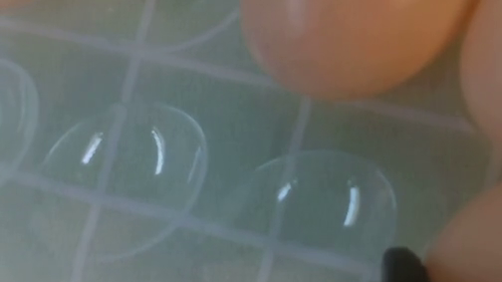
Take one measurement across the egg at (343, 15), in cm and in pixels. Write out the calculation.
True size ~ 4.6 cm
Edge pixels: (242, 15), (465, 15)
Size in pixels = 465 - 242 = 223 px
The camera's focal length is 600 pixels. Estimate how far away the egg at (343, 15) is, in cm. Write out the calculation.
Distance = focal length * true size / size in pixels = 600 * 4.6 / 223 = 12.4 cm
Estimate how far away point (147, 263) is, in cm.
15.8
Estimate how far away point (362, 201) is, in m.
0.147
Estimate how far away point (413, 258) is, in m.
0.112
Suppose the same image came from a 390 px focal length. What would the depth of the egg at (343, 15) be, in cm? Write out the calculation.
Distance = focal length * true size / size in pixels = 390 * 4.6 / 223 = 8.0 cm
